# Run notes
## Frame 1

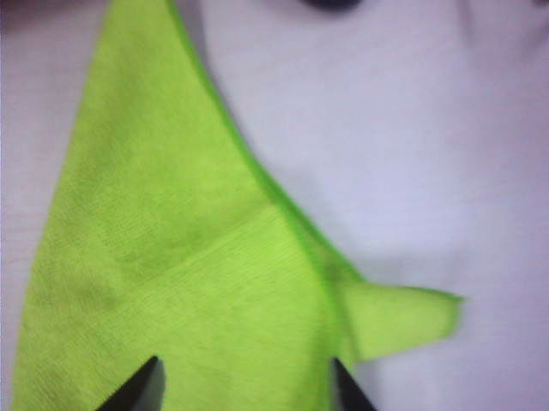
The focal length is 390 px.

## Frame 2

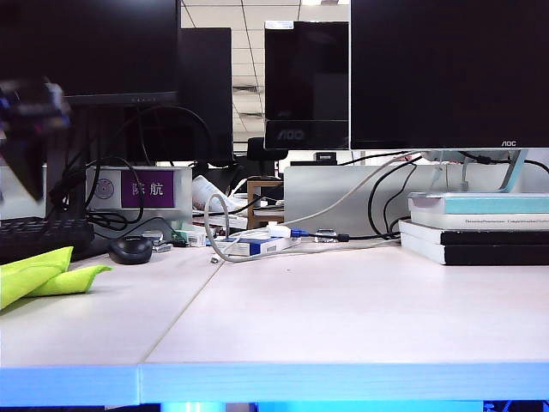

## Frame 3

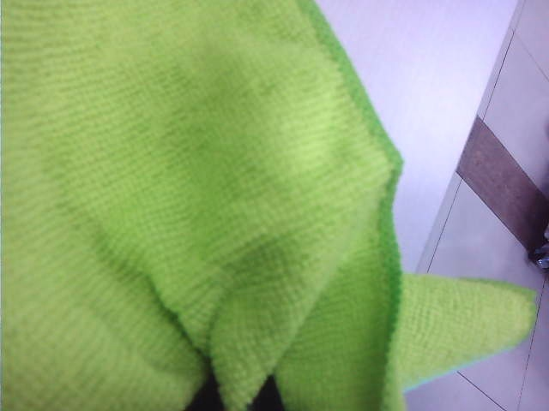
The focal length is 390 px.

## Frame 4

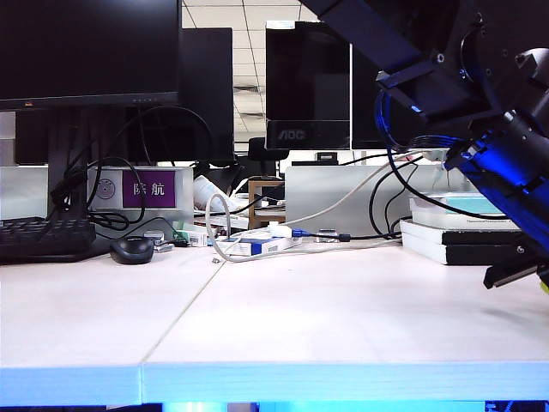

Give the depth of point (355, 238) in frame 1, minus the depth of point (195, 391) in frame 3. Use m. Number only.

0.122

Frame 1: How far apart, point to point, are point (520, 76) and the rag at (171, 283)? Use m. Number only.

0.216

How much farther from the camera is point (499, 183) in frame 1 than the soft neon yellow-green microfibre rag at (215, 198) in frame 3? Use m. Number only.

0.126

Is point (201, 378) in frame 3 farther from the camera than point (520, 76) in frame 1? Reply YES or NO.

NO

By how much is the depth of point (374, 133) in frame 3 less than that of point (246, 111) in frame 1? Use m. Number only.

0.122

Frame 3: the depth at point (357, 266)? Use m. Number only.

0.086

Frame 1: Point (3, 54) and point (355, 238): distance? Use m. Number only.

0.211

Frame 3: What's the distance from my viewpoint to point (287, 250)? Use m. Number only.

0.079

